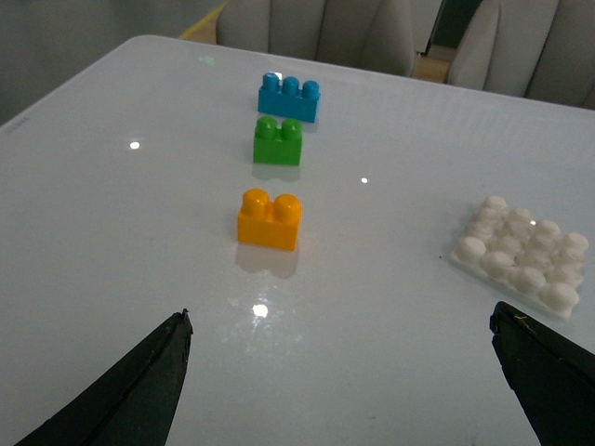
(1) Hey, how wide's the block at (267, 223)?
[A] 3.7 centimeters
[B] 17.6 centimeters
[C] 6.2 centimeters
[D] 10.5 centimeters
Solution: [C] 6.2 centimeters
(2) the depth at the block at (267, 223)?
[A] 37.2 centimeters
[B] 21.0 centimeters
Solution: [A] 37.2 centimeters
